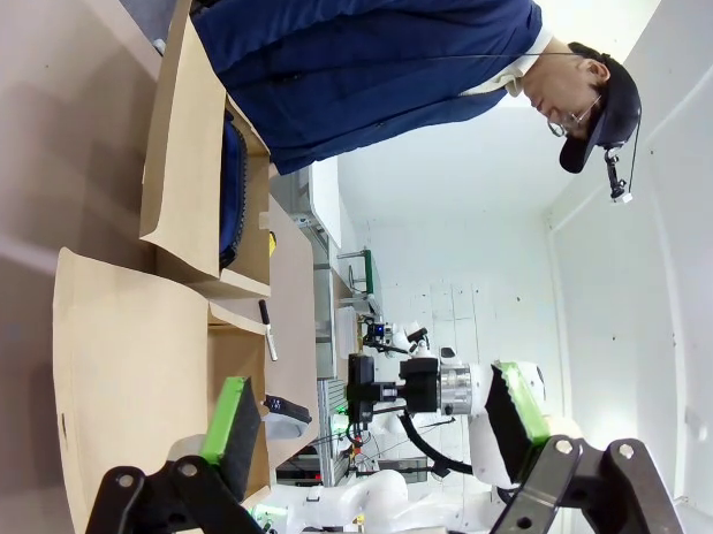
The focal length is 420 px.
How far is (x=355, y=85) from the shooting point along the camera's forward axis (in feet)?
2.149

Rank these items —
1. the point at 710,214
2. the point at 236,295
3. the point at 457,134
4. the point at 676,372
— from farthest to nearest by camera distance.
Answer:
the point at 457,134 > the point at 676,372 > the point at 710,214 > the point at 236,295

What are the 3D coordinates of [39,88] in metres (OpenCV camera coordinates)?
(-0.279, -0.160, 0.268)

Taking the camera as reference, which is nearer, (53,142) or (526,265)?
(53,142)

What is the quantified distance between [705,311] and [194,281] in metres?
2.783

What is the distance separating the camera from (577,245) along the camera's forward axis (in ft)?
11.845

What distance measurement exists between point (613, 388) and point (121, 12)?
377.8cm

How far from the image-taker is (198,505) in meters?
0.077

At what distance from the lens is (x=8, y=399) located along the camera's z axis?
225 mm

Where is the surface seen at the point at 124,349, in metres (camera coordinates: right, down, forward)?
(-0.175, 0.062, 0.278)

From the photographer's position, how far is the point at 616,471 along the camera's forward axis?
7.7cm

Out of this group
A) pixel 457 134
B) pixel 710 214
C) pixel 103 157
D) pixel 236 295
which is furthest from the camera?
pixel 457 134

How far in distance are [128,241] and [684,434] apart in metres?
3.110

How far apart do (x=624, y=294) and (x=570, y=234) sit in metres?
1.022

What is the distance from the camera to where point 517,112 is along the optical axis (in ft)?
8.981

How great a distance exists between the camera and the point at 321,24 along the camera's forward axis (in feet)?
1.922

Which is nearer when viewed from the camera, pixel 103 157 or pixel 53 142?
pixel 53 142

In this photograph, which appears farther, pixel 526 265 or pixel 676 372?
pixel 526 265

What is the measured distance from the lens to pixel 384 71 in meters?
0.633

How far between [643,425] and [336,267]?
8.464 feet

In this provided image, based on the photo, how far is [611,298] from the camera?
3.064 metres

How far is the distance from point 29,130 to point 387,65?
53.0 centimetres

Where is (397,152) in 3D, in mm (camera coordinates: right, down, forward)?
(322, -888, 3149)
